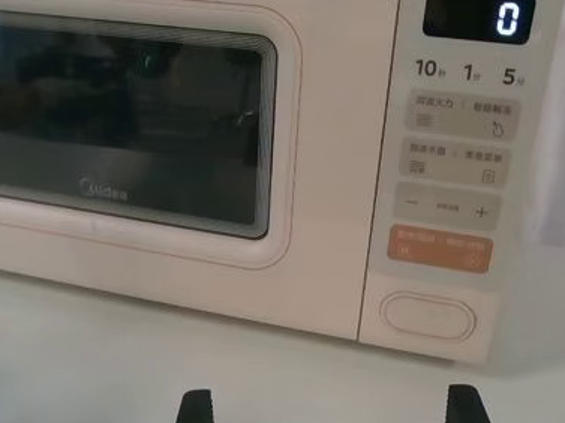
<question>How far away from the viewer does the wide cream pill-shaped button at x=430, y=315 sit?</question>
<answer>14.0in.</answer>
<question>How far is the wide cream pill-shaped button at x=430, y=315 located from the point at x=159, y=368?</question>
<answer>6.6in.</answer>
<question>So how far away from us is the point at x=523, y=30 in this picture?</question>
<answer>11.2in.</answer>
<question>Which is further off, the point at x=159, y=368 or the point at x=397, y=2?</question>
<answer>The point at x=159, y=368.</answer>
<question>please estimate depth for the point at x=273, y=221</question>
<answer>14.3in.</answer>
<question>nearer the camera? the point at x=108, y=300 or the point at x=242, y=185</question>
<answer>The point at x=242, y=185.</answer>
